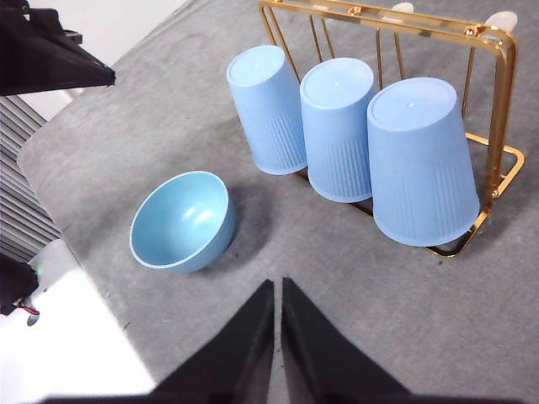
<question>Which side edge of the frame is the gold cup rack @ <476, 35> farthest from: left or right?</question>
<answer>left</answer>
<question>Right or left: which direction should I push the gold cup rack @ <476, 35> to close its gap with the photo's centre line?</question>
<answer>left</answer>
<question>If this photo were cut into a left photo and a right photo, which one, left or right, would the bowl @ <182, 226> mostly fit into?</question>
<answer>left</answer>
